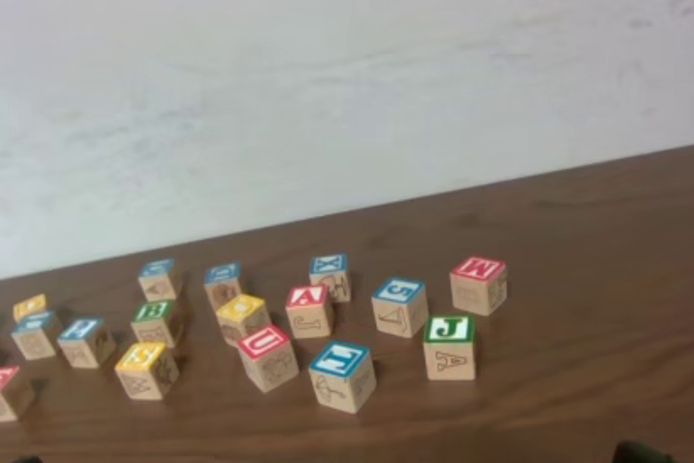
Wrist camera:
How far is the blue-faced cube at (x=39, y=328) from me, looking through this camera (millimeters)? -> roughly 476 mm
Jaw opening for the animal-picture cube at (x=343, y=369) (millimeters)? -> roughly 44 mm
